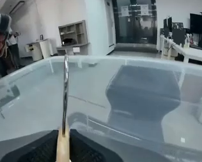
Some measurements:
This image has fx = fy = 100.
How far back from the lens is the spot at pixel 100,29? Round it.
3.1 m
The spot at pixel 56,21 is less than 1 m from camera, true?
no
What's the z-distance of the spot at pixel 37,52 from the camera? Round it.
3.0 m
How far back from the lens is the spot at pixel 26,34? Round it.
3.4 m
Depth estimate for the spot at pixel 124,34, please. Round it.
4.5 m
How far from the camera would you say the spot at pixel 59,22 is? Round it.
2.6 m
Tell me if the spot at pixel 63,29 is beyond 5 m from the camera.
no
